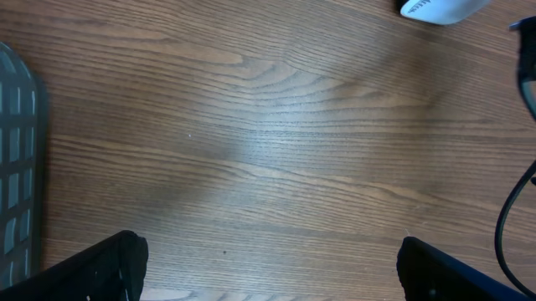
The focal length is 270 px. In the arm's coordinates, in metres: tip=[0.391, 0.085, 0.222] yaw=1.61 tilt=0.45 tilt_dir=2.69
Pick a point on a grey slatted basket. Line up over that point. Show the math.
Grey slatted basket: pixel (23, 93)
Going straight down, the gripper lands at: (225, 167)
Offset right in the image: about -0.168 m
Offset up in the image: about 0.072 m
Image right, in the arm's axes = (cos(yaw), sin(yaw)) = (cos(1.61), sin(1.61)) = (-0.039, 0.999)
Image up, in the arm's axes = (-sin(yaw), cos(yaw)) = (-0.999, -0.039)
Move = offset right * image right + offset up * image up = -0.168 * (-0.039, 0.999) + 0.072 * (-0.999, -0.039) = (-0.065, -0.171) m
New position = tip + move = (0.391, 0.085) + (-0.065, -0.171) = (0.326, -0.086) m
Distance to move = sqrt((-0.065)^2 + (-0.171)^2) = 0.183 m
Already lined up (within 0.02 m)? 0.183 >= 0.02, so no
